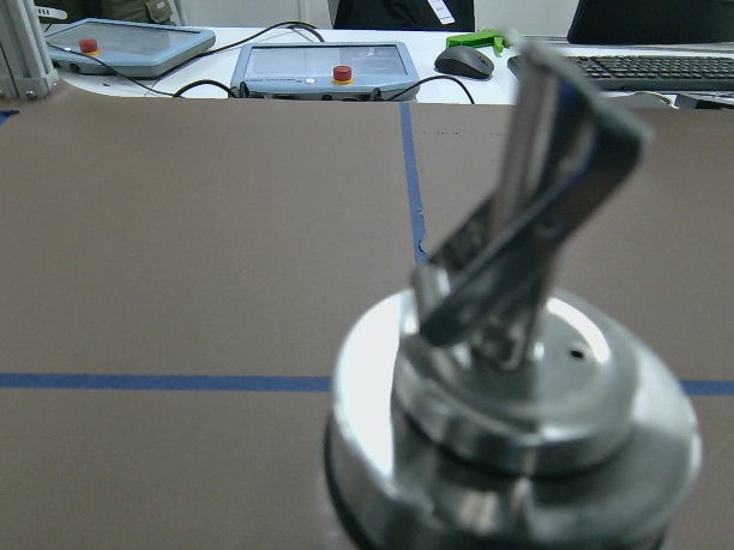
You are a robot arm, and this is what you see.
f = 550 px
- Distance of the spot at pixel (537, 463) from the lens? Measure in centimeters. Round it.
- 14 centimeters
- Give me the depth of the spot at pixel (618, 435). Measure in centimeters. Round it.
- 14 centimeters
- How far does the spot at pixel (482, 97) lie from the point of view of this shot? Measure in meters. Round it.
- 0.91 meters
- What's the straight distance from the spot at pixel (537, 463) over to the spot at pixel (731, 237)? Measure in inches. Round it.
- 15 inches
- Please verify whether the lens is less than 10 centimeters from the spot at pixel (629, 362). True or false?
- False
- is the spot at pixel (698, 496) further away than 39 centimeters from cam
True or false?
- False
